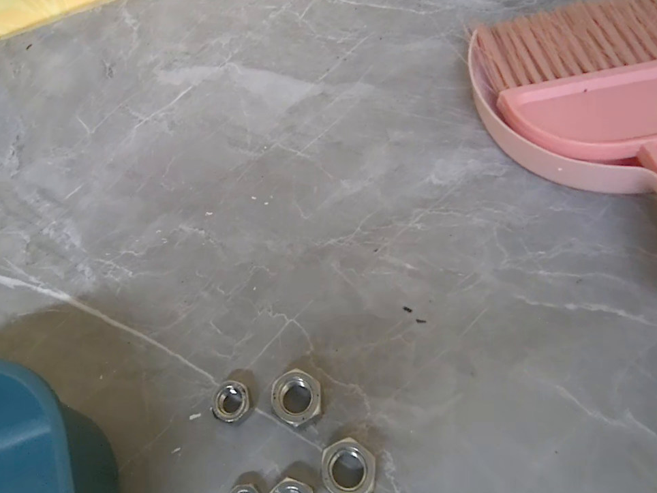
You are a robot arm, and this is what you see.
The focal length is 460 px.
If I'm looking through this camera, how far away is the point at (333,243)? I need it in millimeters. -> 266 mm
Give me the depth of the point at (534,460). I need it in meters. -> 0.210 m
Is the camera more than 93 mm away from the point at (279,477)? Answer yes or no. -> yes
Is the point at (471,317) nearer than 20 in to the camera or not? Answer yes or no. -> yes
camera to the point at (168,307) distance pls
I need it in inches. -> 9.9 in
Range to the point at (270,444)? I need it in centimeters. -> 21.6 cm
